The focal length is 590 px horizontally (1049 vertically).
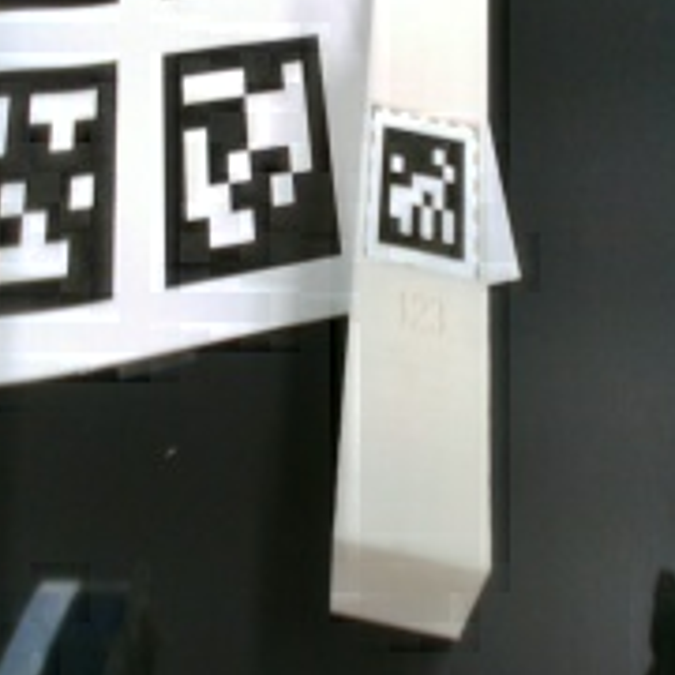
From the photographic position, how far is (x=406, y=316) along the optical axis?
0.127 metres

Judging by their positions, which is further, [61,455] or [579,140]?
[579,140]

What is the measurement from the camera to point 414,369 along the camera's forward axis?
0.404ft

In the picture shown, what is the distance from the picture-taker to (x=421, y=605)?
0.419 feet

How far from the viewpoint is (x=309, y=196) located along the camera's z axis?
173 mm

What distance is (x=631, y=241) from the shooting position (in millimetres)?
172

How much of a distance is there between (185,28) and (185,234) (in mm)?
44

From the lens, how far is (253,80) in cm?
18.4

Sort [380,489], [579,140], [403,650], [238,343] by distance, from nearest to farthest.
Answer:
[380,489]
[403,650]
[238,343]
[579,140]

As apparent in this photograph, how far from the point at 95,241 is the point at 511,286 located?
0.116m

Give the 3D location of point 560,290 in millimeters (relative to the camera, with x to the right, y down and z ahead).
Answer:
(64, -8, 166)

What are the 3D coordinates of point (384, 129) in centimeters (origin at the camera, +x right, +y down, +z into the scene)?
(1.1, -2.8, 14.2)

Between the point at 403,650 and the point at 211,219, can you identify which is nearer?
the point at 403,650

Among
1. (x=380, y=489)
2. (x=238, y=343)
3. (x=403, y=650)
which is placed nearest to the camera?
(x=380, y=489)

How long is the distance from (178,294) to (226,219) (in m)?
0.018

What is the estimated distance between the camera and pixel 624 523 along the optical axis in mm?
148

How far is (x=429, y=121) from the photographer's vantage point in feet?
0.471

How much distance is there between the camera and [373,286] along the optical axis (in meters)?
0.129

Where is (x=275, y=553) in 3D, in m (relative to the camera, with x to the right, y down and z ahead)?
(-0.015, 0.029, 0.143)

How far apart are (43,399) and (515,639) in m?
0.121

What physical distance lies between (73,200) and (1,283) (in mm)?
21

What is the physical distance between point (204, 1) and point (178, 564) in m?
0.104

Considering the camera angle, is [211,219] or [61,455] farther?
[211,219]
